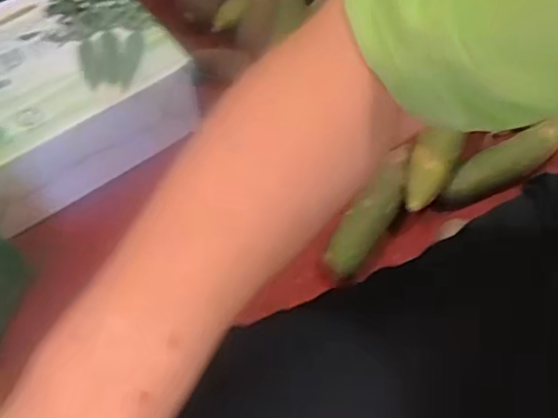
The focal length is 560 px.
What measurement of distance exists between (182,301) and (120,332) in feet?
0.07

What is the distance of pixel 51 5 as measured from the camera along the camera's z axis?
853 mm

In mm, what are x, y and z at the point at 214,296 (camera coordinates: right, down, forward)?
(-22, 31, 202)

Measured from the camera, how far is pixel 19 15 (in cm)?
84.5

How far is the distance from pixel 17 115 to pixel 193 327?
651 millimetres

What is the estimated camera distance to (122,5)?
839mm

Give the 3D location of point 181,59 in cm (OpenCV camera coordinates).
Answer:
(-13.2, -20.6, 78.3)

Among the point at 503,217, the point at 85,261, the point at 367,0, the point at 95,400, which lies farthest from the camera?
the point at 85,261

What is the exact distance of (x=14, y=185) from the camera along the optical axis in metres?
0.75

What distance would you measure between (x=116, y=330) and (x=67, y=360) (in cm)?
1.7

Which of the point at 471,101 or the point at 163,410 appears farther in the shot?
the point at 471,101

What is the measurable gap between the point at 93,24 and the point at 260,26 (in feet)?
0.81

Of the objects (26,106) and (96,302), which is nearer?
(96,302)

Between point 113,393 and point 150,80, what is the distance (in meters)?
0.64

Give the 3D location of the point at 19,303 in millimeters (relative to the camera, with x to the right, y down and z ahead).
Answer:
(-326, 119, 758)

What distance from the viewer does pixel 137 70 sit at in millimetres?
782

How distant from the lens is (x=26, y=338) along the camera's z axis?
752mm

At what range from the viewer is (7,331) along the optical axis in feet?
2.44

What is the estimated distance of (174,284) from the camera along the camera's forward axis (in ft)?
0.65

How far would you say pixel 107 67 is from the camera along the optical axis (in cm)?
78.3

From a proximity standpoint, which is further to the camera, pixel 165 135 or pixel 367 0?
pixel 165 135

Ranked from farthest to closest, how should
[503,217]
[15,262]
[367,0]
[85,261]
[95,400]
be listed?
[85,261]
[15,262]
[503,217]
[367,0]
[95,400]

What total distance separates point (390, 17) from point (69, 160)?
0.64 m
